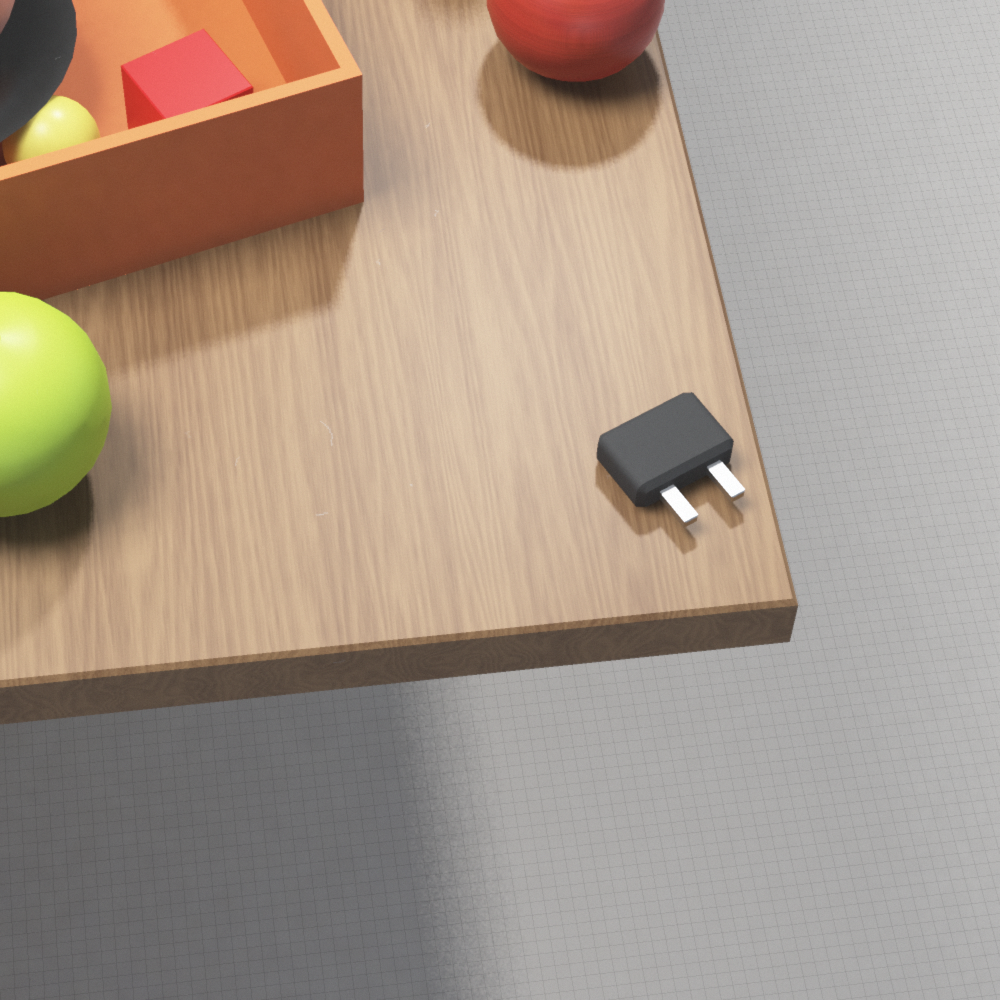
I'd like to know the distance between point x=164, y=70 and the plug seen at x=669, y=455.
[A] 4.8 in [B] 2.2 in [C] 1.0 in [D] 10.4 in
D
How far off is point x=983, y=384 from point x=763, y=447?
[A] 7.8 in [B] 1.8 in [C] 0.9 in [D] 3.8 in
A
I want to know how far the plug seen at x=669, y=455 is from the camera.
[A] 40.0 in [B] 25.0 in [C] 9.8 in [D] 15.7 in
A
